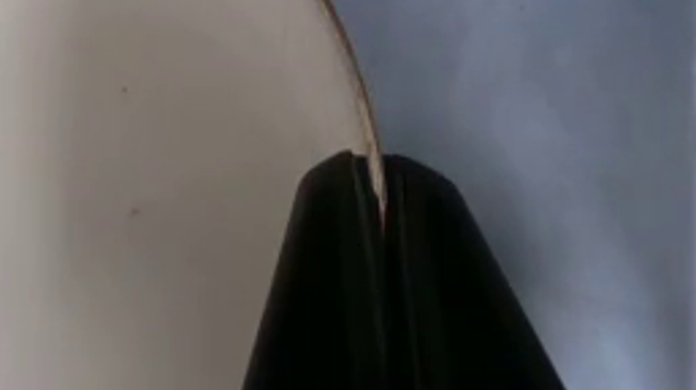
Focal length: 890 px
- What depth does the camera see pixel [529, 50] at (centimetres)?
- Its depth is about 68.3 cm.
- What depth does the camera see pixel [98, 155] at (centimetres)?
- Its depth is about 17.4 cm.
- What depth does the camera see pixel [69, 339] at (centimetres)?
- Its depth is about 17.6 cm.
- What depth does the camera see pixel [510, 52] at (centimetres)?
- Its depth is about 69.0 cm.
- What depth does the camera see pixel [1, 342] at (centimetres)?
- Its depth is about 17.8 cm.
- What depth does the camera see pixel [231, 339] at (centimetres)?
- Its depth is about 16.7 cm.
